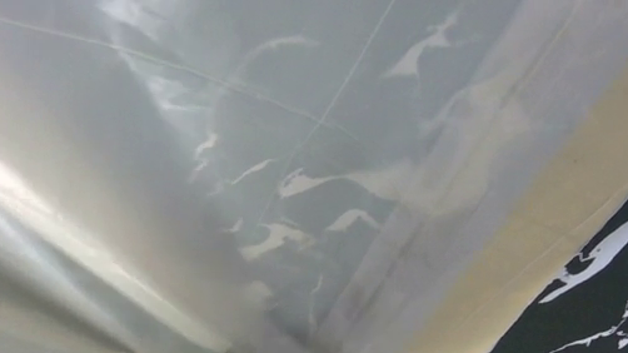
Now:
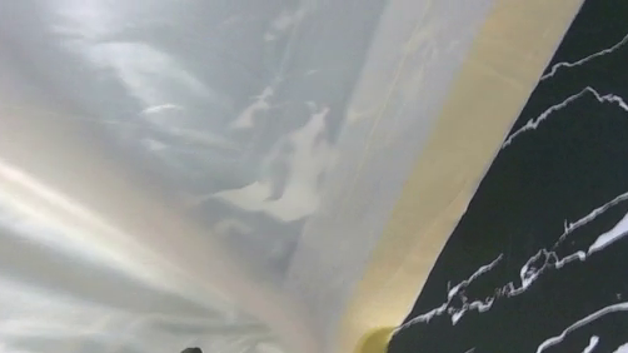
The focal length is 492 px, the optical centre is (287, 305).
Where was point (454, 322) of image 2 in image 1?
[620, 348]
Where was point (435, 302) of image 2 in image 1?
[602, 325]
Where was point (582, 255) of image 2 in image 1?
out of view
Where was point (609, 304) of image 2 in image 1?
out of view
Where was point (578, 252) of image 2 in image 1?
out of view
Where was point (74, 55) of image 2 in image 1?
out of view
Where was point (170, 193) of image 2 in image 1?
[289, 172]
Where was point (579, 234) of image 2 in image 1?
out of view
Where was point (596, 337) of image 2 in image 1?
out of view
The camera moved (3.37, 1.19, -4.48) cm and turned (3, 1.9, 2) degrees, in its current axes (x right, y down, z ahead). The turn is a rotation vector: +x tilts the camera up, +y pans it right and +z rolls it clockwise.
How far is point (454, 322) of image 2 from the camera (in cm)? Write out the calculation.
Match in image 1: (620, 348)
Lens distortion: small
Without the rotation = (620, 348) rotated by (-3, -1.9, -2) degrees = (600, 362)
Shift in x = 600 − 454 = 146 px
Pixels from centre = 600 − 287 = 313 px
Depth = (focal length × move right − pixels from centre × move ahead) / shift = (492 × 3.37 − 313 × (-4.48)) / 146 = (1658.04 − (-1402.24)) / 146 = 3060.28 / 146 = 21.0 cm
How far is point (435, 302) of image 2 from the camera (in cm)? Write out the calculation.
Match in image 1: (602, 325)
Lens distortion: small
Without the rotation = (602, 325) rotated by (-3, -1.9, -2) degrees = (581, 340)
Shift in x = 581 − 435 = 146 px
Pixels from centre = 581 − 287 = 294 px
Depth = (focal length × move right − pixels from centre × move ahead) / shift = (492 × 3.37 − 294 × (-4.48)) / 146 = (1658.04 − (-1317.12)) / 146 = 2975.16 / 146 = 20.4 cm
